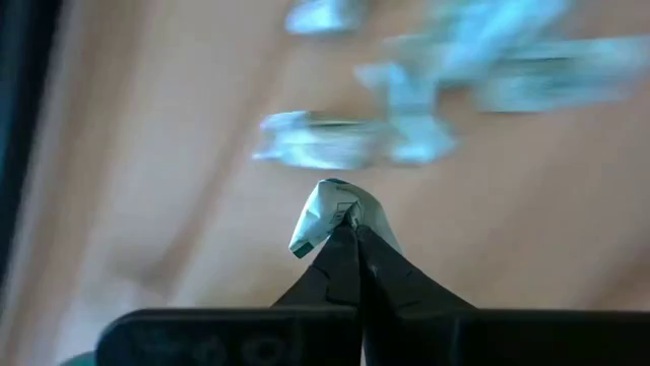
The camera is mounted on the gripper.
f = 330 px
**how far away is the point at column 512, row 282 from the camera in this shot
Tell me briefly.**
Estimated at 0.198 meters.

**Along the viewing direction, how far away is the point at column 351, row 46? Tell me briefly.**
About 0.149 meters.

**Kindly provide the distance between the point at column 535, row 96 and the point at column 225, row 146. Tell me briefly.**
Around 0.152 meters.

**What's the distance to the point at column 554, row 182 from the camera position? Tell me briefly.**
Looks like 0.174 meters.

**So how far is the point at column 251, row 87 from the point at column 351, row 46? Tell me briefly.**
About 0.051 meters, straight-line.

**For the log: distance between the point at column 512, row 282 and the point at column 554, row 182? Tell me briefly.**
roughly 0.066 meters

